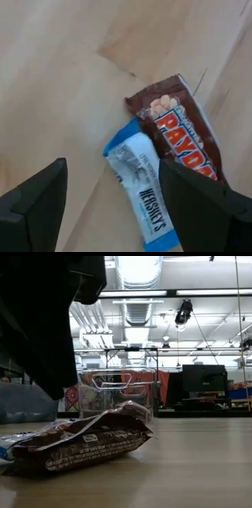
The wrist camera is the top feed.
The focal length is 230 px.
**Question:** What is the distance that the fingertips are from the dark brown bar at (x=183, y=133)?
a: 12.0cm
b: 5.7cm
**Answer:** b: 5.7cm

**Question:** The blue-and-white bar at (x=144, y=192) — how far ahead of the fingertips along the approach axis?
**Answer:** 2.2cm

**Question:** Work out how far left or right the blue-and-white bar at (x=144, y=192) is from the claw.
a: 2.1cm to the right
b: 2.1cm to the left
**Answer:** a: 2.1cm to the right

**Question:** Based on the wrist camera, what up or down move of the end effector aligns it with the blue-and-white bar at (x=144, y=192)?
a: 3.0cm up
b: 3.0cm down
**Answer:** b: 3.0cm down

